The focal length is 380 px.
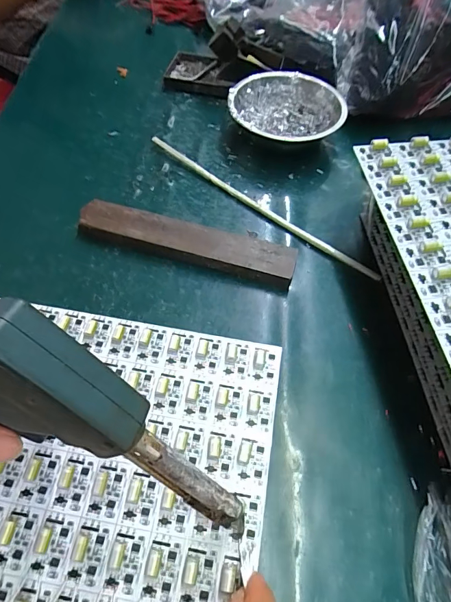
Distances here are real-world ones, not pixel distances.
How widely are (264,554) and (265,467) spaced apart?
50mm

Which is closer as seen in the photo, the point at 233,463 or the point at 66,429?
the point at 66,429

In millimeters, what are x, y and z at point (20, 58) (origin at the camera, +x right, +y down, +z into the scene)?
(-494, -583, 923)

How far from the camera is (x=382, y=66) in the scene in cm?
42.0

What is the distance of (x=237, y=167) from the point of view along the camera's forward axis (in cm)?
44.7

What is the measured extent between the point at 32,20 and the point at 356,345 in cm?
106.9

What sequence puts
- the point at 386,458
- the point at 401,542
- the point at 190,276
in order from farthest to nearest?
the point at 190,276 → the point at 386,458 → the point at 401,542

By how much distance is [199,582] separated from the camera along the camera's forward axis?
0.751ft

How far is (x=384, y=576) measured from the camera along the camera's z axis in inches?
9.22

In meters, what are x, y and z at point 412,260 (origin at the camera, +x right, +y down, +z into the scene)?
(0.130, -0.028, 0.265)

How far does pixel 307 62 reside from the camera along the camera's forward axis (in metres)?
0.519

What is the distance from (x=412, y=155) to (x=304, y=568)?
1.053ft

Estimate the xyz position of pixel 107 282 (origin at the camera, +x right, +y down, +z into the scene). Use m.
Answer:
(-0.107, -0.016, 0.346)

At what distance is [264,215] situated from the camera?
396mm

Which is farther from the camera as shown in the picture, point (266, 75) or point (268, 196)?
point (266, 75)

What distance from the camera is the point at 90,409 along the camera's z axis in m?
0.161

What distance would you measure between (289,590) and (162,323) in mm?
202

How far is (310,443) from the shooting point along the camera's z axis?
0.276 meters

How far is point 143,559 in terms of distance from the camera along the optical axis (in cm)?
23.4

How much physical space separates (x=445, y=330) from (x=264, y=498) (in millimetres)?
159

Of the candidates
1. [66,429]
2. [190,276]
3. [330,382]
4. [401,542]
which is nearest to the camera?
[66,429]

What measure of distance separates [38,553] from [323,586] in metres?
0.174
